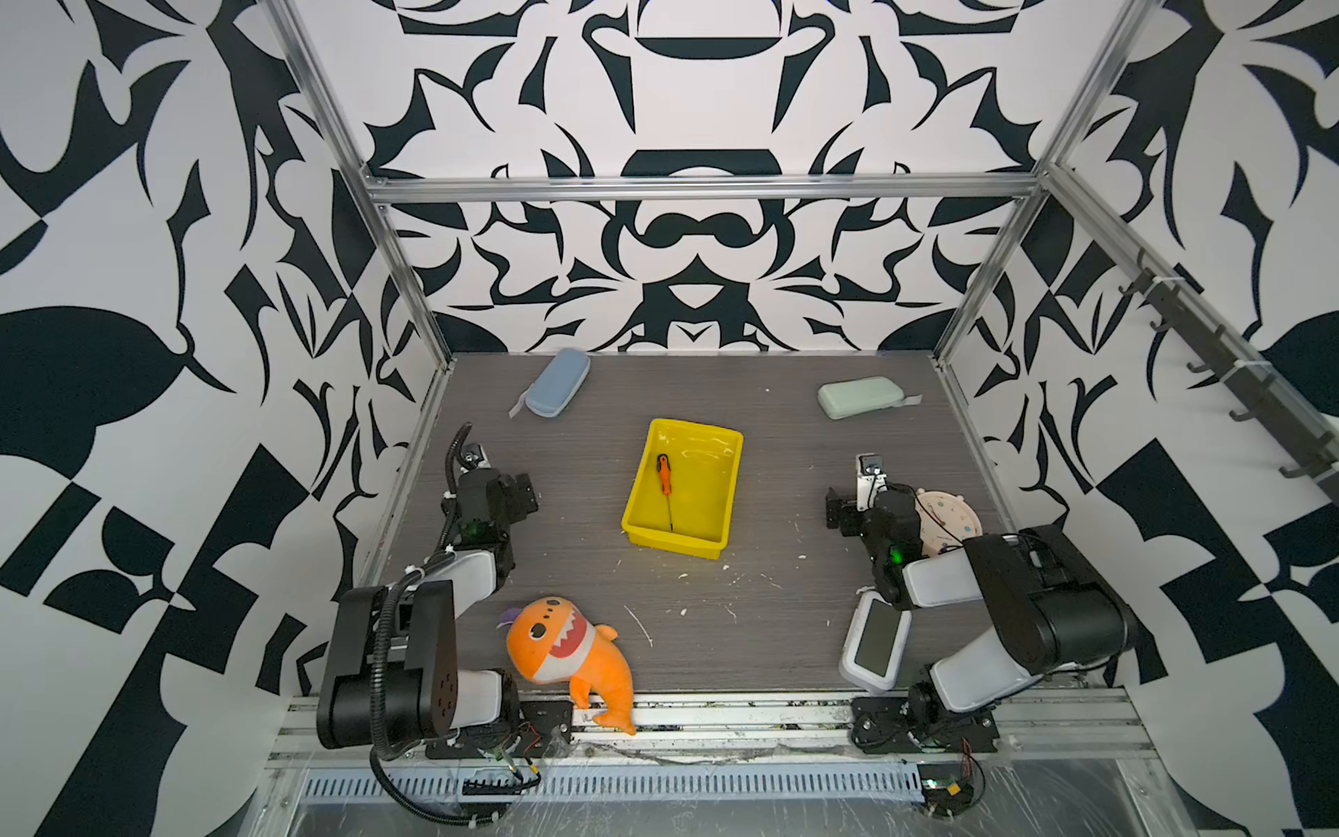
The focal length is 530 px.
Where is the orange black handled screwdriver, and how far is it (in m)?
(663, 462), 1.021 m
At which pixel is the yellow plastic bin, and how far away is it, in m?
(705, 462), 1.047 m
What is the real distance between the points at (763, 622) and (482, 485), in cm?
49.4
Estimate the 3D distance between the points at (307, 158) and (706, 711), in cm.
104.0
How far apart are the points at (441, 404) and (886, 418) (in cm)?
98.2
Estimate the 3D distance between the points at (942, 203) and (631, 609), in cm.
92.7
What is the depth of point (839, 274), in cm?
112.2
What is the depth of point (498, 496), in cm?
74.0
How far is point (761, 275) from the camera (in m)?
1.125
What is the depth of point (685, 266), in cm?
110.5
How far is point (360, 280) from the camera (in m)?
0.968
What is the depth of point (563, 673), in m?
0.755
